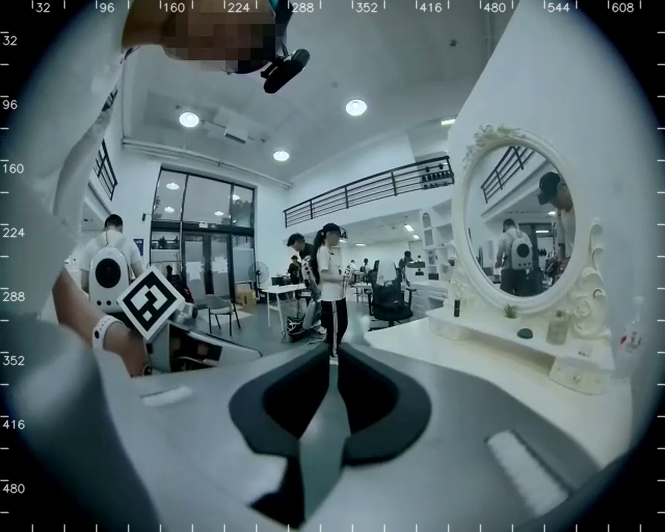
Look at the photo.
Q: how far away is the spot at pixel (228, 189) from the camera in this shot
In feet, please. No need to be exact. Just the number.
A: 15
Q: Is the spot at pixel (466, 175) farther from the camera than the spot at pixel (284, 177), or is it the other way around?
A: spot at pixel (284, 177)
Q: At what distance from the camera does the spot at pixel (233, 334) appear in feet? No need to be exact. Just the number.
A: 8
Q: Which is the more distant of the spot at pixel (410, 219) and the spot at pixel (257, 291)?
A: spot at pixel (257, 291)
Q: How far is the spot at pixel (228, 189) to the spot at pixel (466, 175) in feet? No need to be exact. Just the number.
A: 21
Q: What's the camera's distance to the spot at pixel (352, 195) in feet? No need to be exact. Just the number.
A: 15
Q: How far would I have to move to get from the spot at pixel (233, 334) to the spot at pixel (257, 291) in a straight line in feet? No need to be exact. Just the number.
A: 9
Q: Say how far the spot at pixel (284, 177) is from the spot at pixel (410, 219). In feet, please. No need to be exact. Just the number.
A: 16
